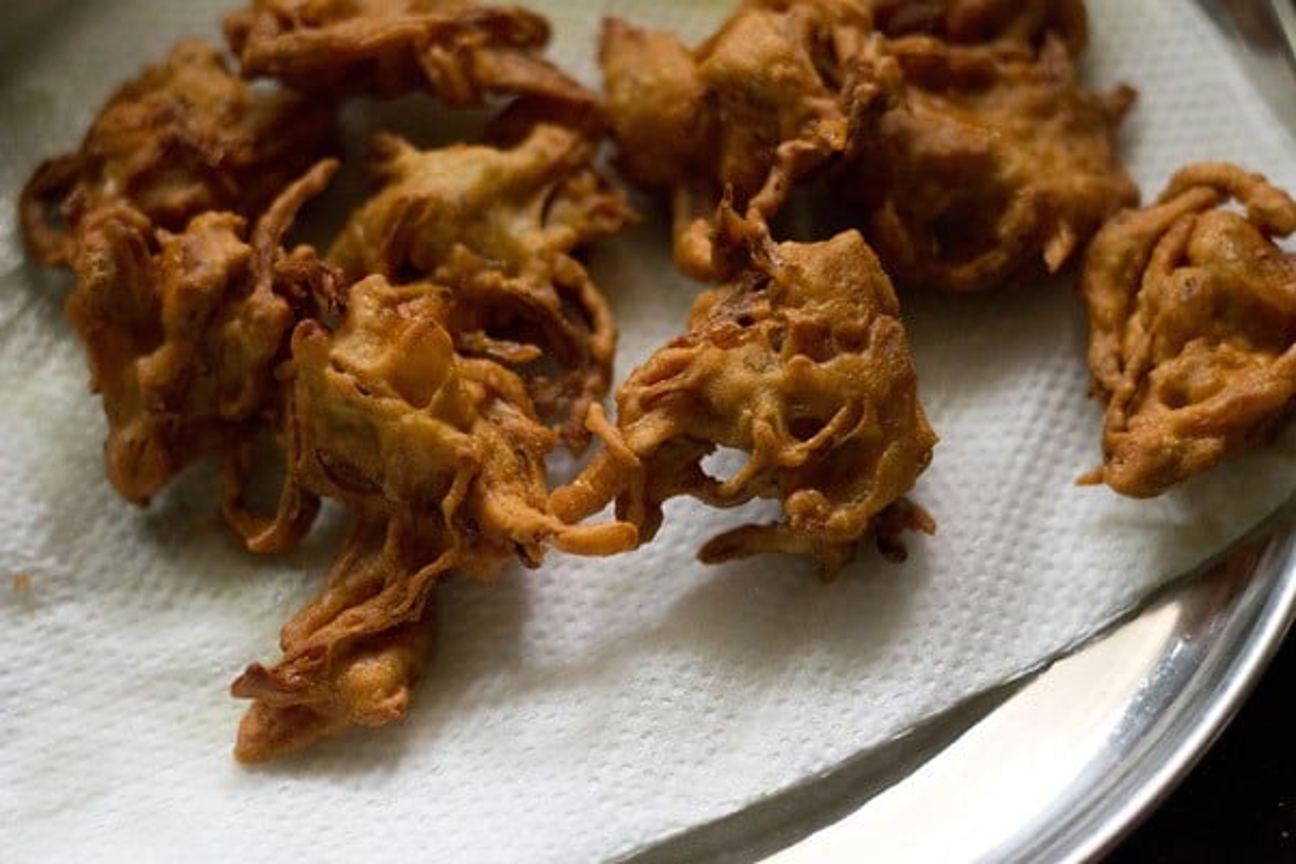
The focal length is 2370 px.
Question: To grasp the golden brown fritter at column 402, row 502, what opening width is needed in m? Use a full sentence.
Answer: The true width of the golden brown fritter at column 402, row 502 is 0.050 metres.

